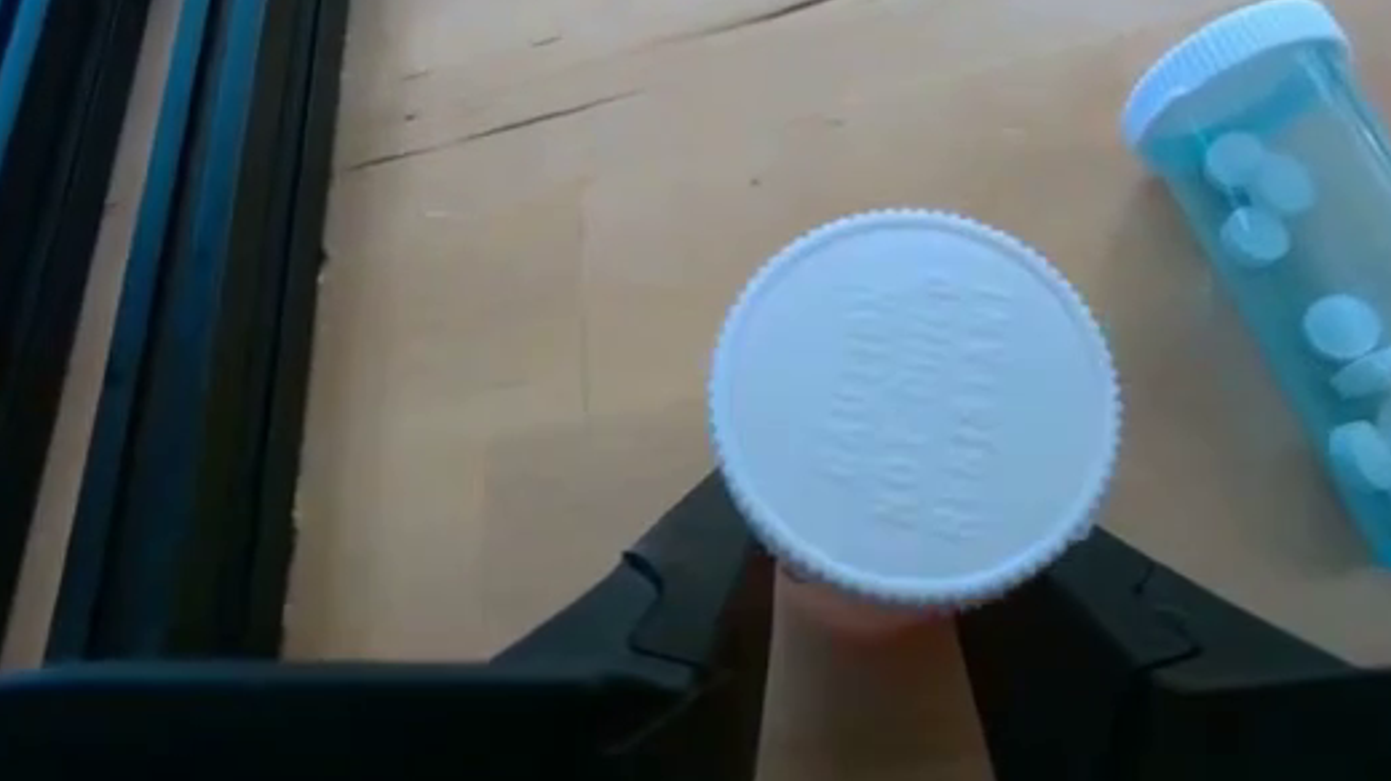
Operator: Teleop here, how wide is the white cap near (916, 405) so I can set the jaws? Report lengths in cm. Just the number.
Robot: 3.2
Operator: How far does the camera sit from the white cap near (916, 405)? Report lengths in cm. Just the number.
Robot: 6.8
